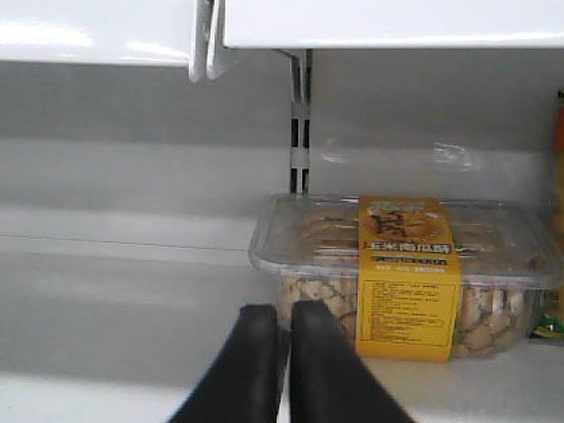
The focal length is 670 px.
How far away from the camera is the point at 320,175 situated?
2.111ft

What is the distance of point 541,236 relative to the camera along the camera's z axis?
0.551 metres

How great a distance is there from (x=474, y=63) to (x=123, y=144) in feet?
1.123

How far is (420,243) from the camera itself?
1.701 ft

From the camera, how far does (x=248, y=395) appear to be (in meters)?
0.086

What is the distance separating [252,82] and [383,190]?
0.532 ft

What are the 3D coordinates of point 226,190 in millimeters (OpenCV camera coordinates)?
(-56, -21, 664)

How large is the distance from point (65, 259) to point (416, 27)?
563 millimetres

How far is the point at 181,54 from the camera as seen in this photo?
0.248m

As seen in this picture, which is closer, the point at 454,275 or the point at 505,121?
the point at 454,275

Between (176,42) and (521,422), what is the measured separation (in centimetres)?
36.8

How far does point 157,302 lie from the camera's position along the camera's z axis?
0.626 m

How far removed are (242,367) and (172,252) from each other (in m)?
0.614

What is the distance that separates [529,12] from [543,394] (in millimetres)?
359

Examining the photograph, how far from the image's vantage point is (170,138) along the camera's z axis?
65.1 cm

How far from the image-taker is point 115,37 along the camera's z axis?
0.826 feet

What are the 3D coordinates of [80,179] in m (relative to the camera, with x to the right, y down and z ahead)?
(-0.207, -0.032, 0.682)

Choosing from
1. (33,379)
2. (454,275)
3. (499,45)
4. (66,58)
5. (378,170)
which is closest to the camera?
(499,45)

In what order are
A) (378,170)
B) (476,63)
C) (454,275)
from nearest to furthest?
1. (454,275)
2. (476,63)
3. (378,170)

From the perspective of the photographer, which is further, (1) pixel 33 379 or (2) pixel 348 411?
(1) pixel 33 379

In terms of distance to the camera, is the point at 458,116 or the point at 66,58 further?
the point at 458,116

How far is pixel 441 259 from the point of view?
0.494 metres

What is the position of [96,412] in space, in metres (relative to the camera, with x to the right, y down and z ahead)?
(-0.132, 0.144, 0.483)
